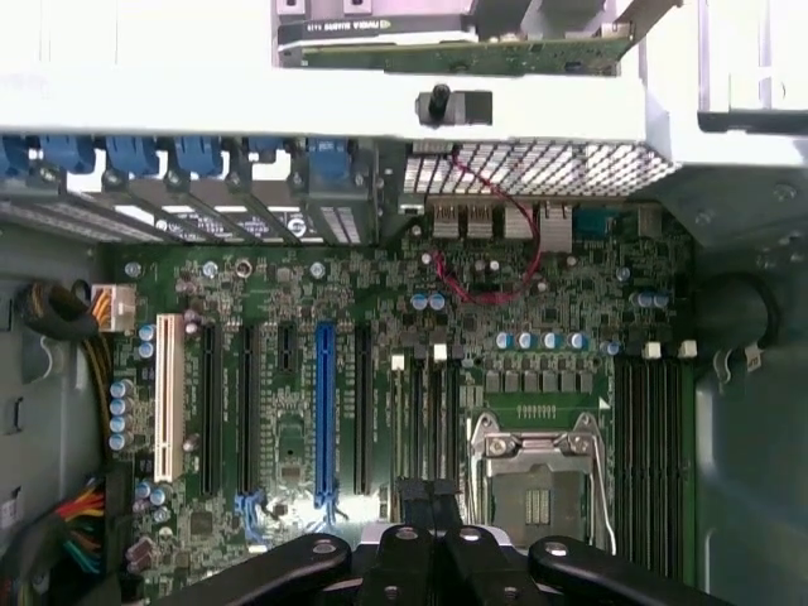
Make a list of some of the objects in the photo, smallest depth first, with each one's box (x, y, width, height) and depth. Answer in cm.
1. multicolored cable bundle: [56, 485, 49, 89], 23.6 cm
2. green motherboard: [107, 212, 586, 386], 26.7 cm
3. red wire: [433, 155, 107, 151], 27.5 cm

